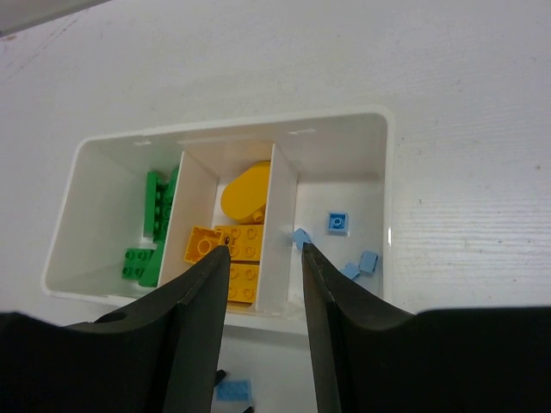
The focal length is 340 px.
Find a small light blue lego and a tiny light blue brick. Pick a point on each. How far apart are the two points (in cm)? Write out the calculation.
Small light blue lego: at (368, 261), depth ≈ 26.0 cm
Tiny light blue brick: at (230, 391), depth ≈ 28.8 cm
Offset in the image plane ≈ 15.9 cm
Depth offset = 28.8 − 26.0 = 2.8 cm
Total distance = √(offset in the image plane² + depth offset²) = √(15.9² + 2.8²) = 16.1 cm
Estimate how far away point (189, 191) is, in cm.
30.1
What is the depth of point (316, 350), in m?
0.095
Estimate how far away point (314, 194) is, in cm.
30.7
